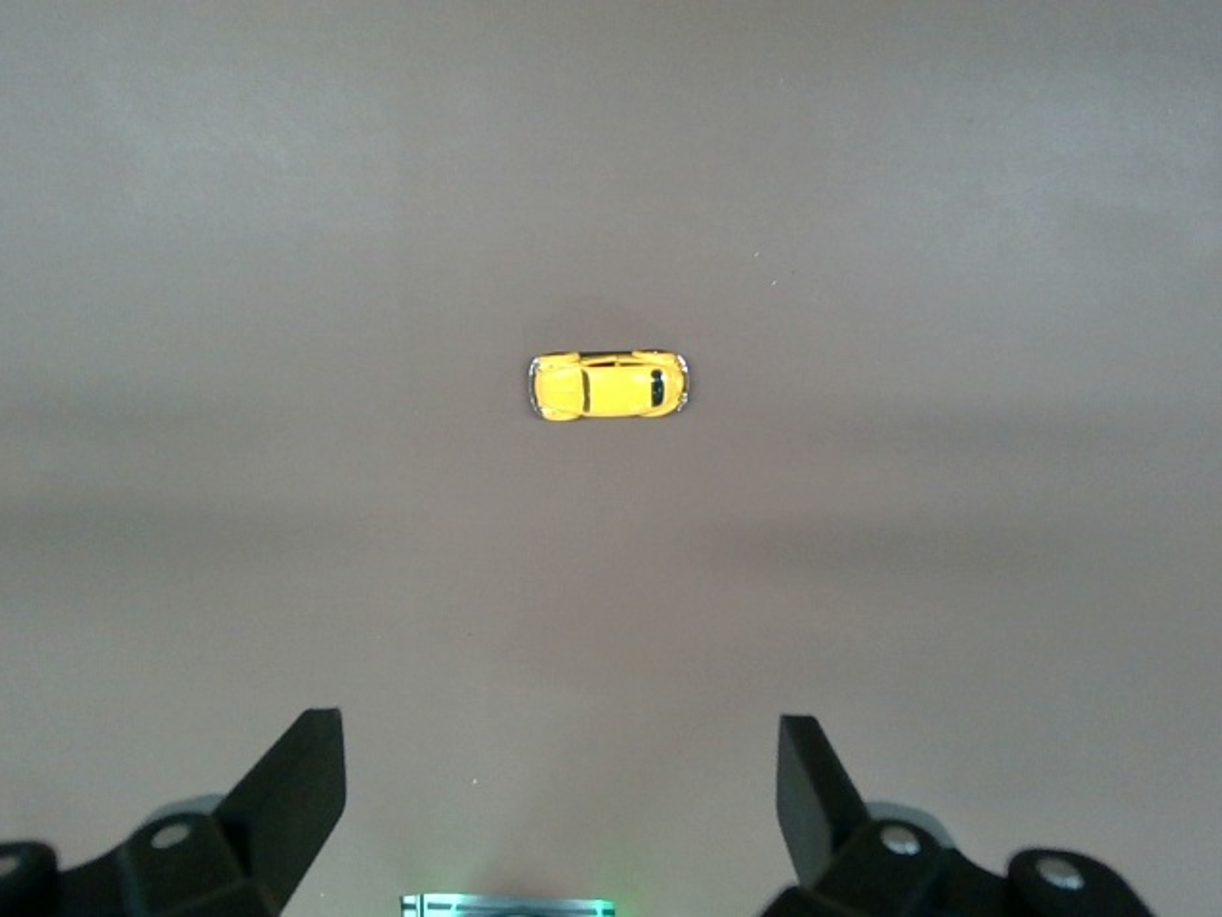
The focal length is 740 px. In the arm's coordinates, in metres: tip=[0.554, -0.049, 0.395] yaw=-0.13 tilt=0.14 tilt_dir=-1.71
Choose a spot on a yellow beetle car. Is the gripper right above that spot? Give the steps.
Yellow beetle car: at (608, 384)
Spot straight below the gripper: (594, 415)
Error right in the picture: about 0.009 m
Error up in the picture: about 0.021 m
Picture right, in the arm's axes = (cos(yaw), sin(yaw)) = (cos(-0.13), sin(-0.13)) = (0.992, -0.130)
Picture up, in the arm's axes = (-sin(yaw), cos(yaw)) = (0.130, 0.992)
Move = error right * picture right + error up * picture up = 0.009 * (0.992, -0.130) + 0.021 * (0.130, 0.992) = (0.012, 0.020) m
Goal = tip + move = (0.554, -0.049) + (0.012, 0.020) = (0.566, -0.029) m
Distance to move = sqrt(0.012^2 + 0.020^2) = 0.023 m
Lined up (within 0.02 m)? 0.023 >= 0.02, so no
